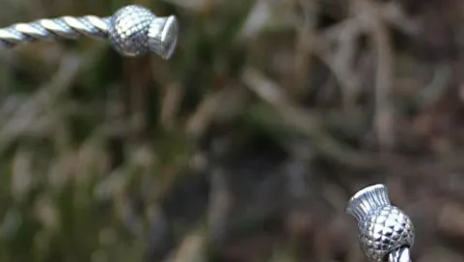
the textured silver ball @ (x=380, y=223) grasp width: 8 mm
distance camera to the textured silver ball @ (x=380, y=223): 217 mm
